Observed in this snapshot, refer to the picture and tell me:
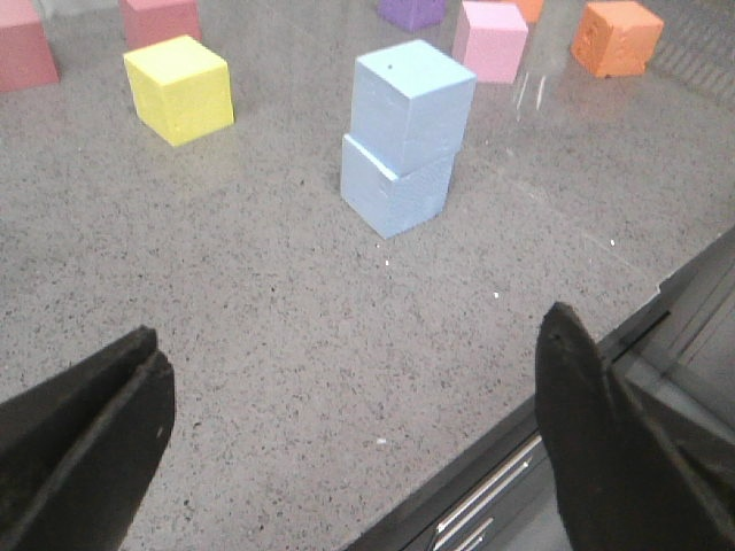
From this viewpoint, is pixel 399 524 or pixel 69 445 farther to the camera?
pixel 399 524

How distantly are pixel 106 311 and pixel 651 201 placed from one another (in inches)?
17.17

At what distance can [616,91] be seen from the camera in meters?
0.62

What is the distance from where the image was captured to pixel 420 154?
385 mm

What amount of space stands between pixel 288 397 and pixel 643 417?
10.69 inches

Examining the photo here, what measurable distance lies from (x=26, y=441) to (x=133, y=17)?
0.57 metres

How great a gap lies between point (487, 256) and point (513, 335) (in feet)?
0.24

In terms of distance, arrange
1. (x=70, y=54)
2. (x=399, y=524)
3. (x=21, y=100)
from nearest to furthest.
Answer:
(x=399, y=524) < (x=21, y=100) < (x=70, y=54)

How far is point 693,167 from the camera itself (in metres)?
0.53

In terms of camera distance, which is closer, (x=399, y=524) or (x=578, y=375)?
(x=578, y=375)

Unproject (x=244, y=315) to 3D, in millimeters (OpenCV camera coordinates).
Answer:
(-81, 42, 367)

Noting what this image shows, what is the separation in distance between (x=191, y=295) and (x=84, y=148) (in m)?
0.19

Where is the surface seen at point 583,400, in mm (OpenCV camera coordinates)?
(34, 24, 91)

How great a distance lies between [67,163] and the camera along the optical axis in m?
0.46

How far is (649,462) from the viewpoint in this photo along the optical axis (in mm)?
75

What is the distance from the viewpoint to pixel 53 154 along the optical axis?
0.47 m

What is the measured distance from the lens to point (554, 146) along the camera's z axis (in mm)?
535

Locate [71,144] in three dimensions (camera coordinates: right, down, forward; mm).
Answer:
(-250, -89, 478)

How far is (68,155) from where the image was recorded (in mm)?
467

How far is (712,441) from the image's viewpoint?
7.3cm

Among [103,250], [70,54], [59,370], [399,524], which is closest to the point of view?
[399,524]

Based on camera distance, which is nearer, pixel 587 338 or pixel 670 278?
pixel 587 338

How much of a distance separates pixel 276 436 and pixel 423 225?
0.659ft
